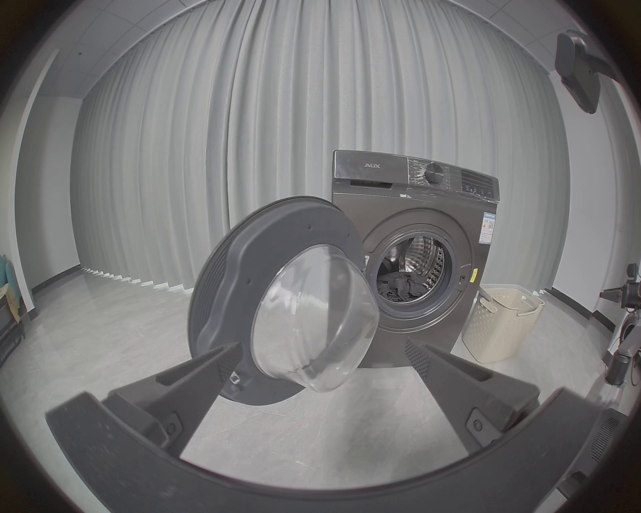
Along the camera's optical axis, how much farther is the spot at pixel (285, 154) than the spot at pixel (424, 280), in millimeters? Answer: 224
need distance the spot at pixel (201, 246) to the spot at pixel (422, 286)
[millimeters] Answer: 1383
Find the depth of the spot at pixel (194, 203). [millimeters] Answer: 1015
